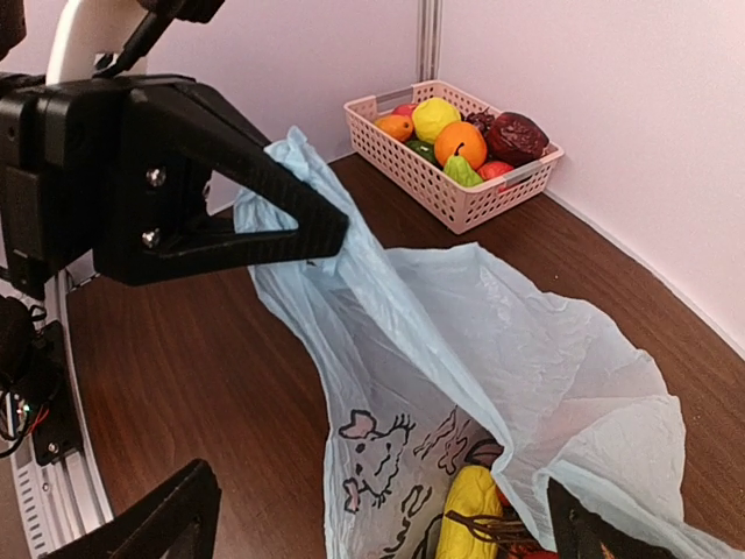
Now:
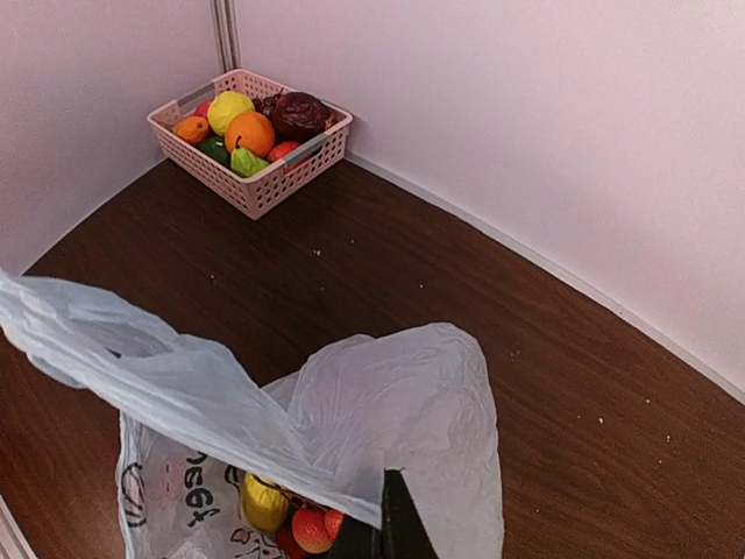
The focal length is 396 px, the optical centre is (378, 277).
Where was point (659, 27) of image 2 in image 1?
out of view
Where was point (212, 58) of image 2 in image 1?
[410, 65]
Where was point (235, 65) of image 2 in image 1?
[433, 76]
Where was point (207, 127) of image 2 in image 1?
[412, 129]
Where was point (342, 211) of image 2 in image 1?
[544, 244]
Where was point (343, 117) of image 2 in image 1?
[555, 149]
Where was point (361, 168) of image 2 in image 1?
[559, 204]
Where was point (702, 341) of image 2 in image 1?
out of view
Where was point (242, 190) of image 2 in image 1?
[457, 199]
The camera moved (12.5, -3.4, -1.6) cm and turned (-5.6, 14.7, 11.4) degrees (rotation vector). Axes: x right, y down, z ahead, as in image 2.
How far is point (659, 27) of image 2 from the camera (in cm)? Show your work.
Match in image 1: out of view, so can't triangulate
Depth by eye: about 26.4 cm
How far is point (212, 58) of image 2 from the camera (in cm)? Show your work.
Match in image 1: (410, 65)
Lens distortion: too large to triangulate
Depth by eye: about 62.9 cm
